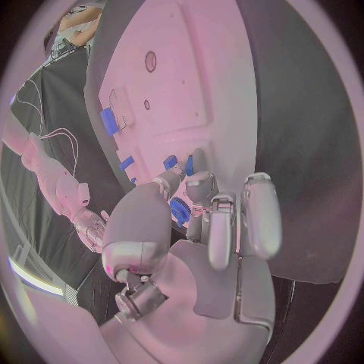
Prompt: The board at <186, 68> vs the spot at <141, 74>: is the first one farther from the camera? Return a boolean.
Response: false

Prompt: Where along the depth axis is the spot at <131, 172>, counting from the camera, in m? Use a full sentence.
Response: Looking through the camera, the spot at <131, 172> is about 0.307 meters away.

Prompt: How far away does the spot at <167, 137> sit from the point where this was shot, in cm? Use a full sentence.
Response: The spot at <167, 137> lies at roughly 15.0 centimeters from the camera.

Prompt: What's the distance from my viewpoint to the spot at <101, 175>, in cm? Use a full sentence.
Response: The spot at <101, 175> lies at roughly 90.6 centimeters from the camera.

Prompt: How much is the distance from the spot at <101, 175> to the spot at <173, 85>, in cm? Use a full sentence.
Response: From the spot at <101, 175> to the spot at <173, 85> it is 119.0 centimeters.

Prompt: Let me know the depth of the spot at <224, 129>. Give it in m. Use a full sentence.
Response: From where the picture was taken, the spot at <224, 129> is about 0.097 meters away.

